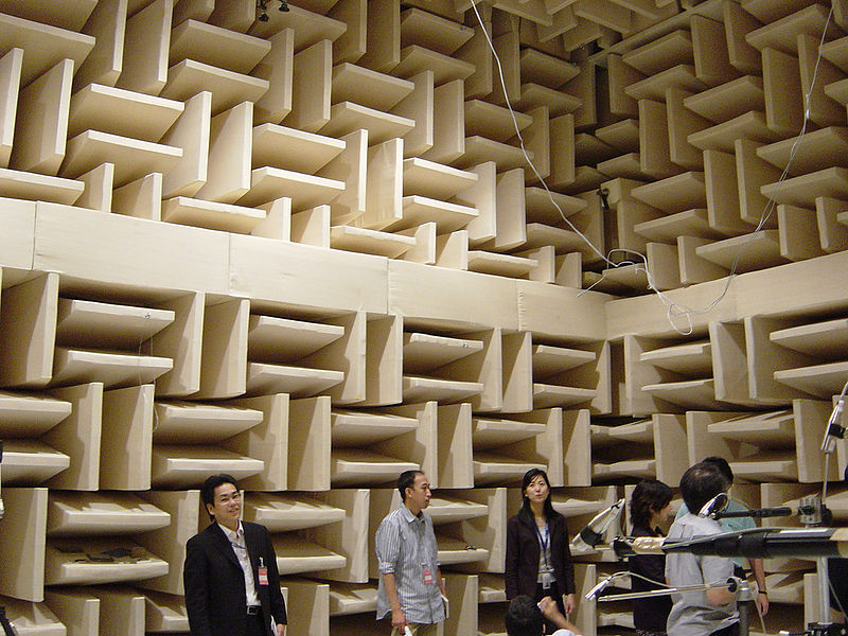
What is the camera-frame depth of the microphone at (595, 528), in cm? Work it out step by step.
Opposite edges: (572, 548), (625, 499)
Real size across the view ≈ 18.5 cm
Size in the image = √((625 − 572)² + (548 − 499)²) = 72 px
Focal length ≈ 960 px
Depth = focal length × real size ÷ size in the image = 960 × 18.5 ÷ 72 = 246.7 cm
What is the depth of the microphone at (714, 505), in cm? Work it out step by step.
Opposite edges: (697, 515), (727, 494)
Real size across the view ≈ 9.8 cm
Size in the image = √((727 − 697)² + (515 − 494)²) = 37 px
Depth = focal length × real size ÷ size in the image = 960 × 9.8 ÷ 37 = 254.3 cm
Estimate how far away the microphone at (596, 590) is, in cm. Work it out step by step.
Opposite edges: (587, 601), (612, 576)
Real size across the view ≈ 9.3 cm
Size in the image = √((612 − 587)² + (601 − 576)²) = 35 px
Depth = focal length × real size ÷ size in the image = 960 × 9.3 ÷ 35 = 255.1 cm
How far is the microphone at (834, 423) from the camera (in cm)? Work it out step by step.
Opposite edges: (847, 382), (831, 454)
Real size across the view ≈ 20.8 cm
Size in the image = √((847 − 831)² + (454 − 382)²) = 74 px
Depth = focal length × real size ÷ size in the image = 960 × 20.8 ÷ 74 = 269.8 cm
